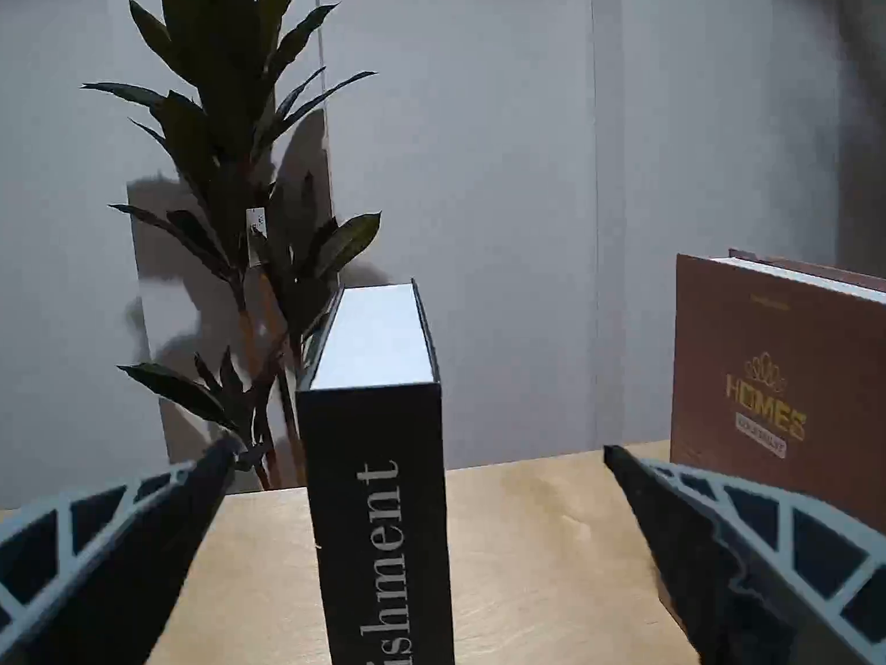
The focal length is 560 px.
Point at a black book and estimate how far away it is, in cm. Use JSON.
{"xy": [372, 387], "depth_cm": 14.9}
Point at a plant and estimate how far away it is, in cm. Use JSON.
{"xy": [223, 41], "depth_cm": 100.6}
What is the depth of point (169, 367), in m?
1.40
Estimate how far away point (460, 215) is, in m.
1.65
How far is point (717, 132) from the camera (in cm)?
152.5
